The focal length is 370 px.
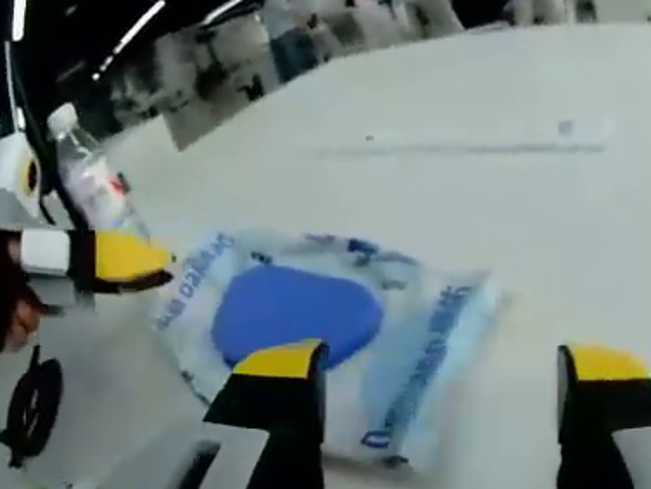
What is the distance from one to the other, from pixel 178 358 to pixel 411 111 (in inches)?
14.43

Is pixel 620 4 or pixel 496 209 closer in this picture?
pixel 496 209

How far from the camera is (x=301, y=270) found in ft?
0.76

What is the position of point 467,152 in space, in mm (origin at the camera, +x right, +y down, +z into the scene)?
(119, -77, 286)

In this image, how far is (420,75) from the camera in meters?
0.53

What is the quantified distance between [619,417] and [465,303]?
9.4 centimetres

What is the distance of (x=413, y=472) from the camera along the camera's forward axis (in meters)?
0.12

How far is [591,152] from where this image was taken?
215mm

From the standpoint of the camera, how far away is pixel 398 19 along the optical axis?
8.758 ft

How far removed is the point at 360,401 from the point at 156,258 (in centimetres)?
12.8

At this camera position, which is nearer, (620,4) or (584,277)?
(584,277)

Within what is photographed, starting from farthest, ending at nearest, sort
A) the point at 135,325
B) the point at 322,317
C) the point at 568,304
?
the point at 135,325 > the point at 322,317 > the point at 568,304

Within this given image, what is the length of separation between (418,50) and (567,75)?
44.4cm

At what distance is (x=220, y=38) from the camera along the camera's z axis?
16.562ft

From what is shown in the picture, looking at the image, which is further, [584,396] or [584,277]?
[584,277]

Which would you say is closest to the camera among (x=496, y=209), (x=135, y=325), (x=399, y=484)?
(x=399, y=484)

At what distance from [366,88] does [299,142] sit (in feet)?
0.64

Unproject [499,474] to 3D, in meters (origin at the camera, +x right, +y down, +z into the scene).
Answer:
(0.055, 0.089, 0.106)

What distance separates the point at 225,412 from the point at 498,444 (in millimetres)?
100

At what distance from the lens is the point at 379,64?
720mm

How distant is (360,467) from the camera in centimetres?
13.3

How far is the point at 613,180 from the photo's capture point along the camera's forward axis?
7.25 inches

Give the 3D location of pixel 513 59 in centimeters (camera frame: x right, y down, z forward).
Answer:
(27.7, -28.3, 45.2)
